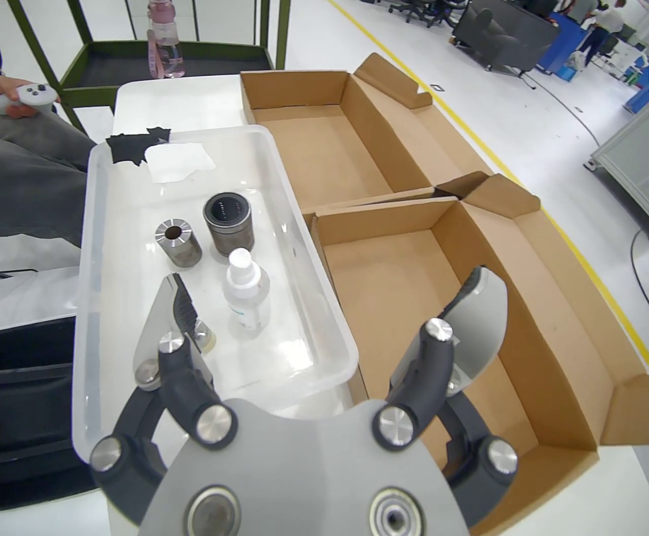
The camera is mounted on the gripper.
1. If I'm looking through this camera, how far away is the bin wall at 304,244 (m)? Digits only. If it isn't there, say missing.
0.232
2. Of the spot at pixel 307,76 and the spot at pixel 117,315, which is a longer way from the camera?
spot at pixel 307,76
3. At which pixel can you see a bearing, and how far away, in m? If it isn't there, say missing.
228,223, 0.258 m
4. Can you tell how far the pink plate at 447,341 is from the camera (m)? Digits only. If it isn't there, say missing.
missing
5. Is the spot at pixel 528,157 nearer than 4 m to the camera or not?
yes
